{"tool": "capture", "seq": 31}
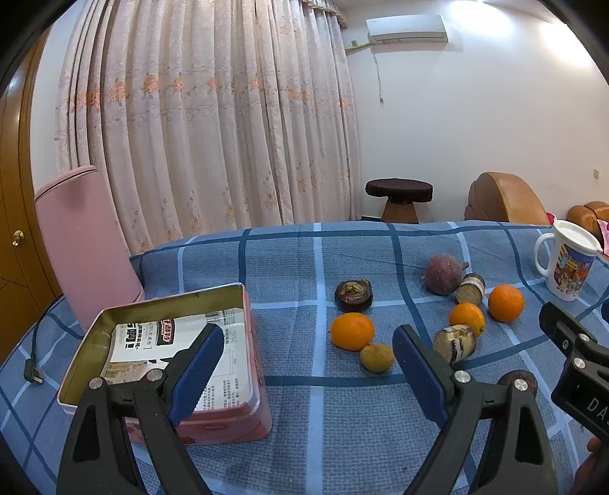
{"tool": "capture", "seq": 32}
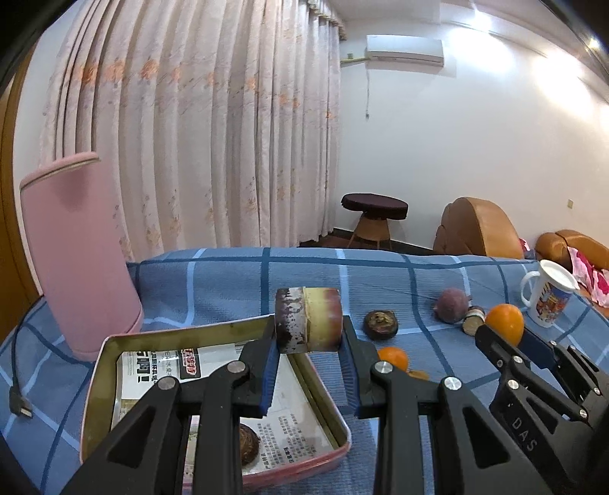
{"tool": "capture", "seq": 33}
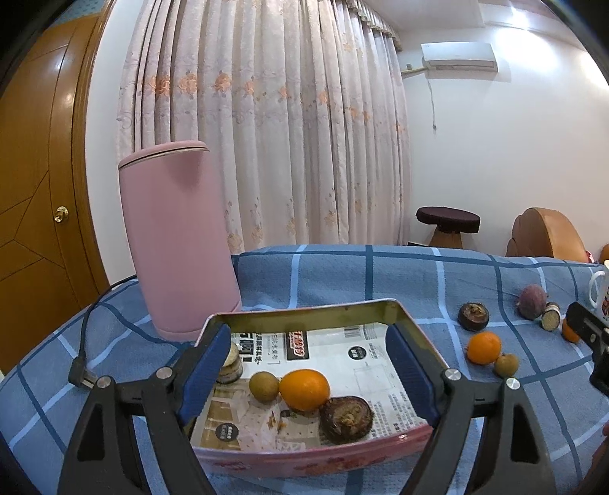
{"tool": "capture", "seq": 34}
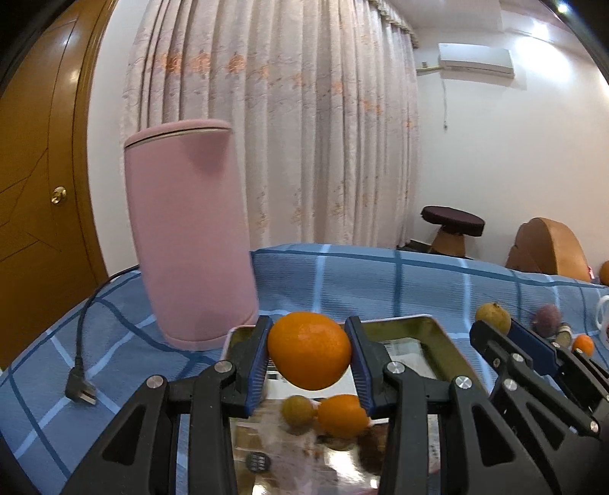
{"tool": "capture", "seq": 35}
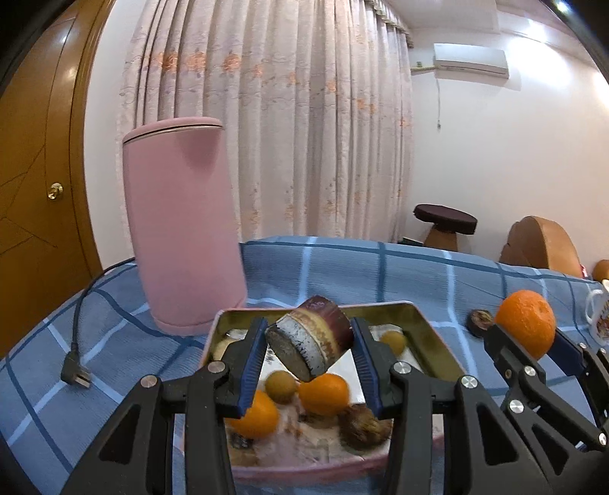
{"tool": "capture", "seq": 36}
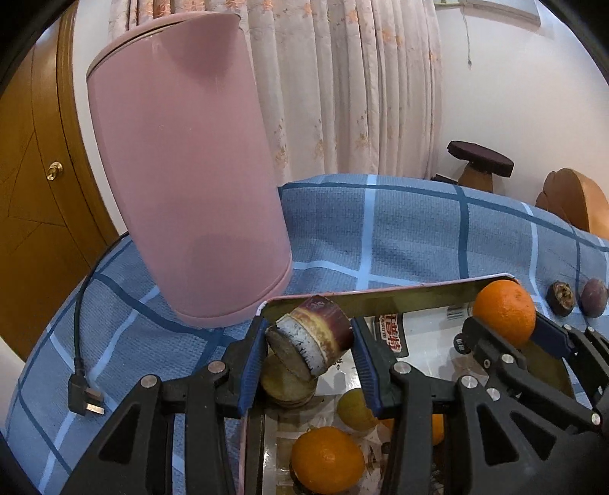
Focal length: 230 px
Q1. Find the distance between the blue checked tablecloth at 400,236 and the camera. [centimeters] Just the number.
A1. 22.1

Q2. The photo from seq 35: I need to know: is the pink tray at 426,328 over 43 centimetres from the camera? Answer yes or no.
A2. no

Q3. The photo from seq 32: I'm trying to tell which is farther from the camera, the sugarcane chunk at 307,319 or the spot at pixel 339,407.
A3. spot at pixel 339,407

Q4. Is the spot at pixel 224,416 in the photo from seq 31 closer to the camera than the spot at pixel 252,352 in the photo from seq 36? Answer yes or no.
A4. no

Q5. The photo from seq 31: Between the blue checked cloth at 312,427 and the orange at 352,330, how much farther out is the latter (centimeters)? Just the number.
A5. 5.7

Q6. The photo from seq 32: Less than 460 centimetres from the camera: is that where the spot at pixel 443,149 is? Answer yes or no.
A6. yes

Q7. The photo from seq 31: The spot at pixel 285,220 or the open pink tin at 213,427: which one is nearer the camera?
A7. open pink tin at 213,427

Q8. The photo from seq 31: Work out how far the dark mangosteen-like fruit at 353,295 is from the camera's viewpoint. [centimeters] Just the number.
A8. 24.6

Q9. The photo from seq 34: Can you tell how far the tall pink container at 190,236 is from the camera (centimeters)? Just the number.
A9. 18.6

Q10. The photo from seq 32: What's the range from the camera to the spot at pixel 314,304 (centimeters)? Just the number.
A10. 10.3

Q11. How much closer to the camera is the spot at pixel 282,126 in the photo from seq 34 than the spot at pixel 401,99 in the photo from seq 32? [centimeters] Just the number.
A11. 86.1

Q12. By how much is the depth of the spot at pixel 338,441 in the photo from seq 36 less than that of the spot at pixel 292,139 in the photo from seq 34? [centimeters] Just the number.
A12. 92.3

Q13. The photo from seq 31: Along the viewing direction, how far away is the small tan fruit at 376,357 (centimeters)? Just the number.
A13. 17.3

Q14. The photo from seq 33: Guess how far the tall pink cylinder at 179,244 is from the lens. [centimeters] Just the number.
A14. 22.1

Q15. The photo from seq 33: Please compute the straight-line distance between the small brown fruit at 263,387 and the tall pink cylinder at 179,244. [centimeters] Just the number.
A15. 16.5

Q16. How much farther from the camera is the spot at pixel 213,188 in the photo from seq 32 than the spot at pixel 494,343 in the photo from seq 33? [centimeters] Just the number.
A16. 94.1

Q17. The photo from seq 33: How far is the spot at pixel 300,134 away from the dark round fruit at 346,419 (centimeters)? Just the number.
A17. 126.7

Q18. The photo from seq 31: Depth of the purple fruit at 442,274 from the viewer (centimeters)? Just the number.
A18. 23.4

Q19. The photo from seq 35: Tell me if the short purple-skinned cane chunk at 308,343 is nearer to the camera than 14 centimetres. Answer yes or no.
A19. yes

